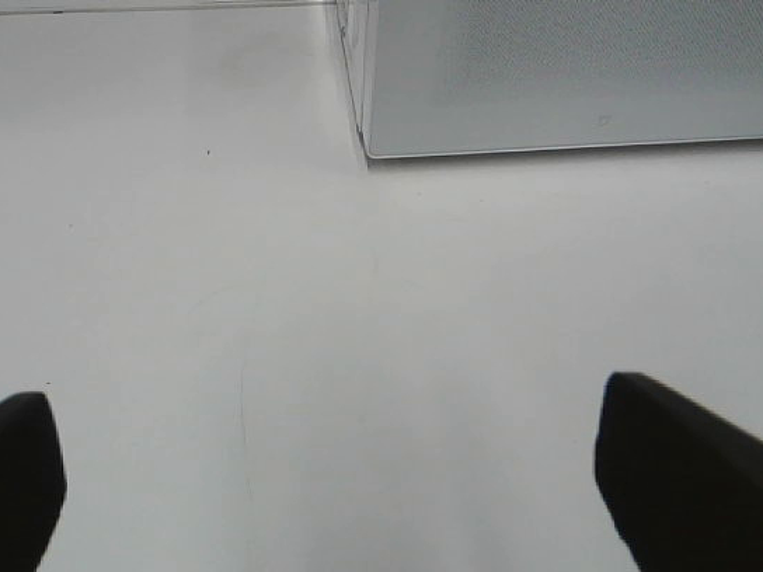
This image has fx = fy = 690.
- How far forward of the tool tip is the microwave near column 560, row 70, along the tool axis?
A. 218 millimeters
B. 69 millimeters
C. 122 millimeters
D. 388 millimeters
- D
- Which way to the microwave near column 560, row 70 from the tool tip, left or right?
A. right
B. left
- A
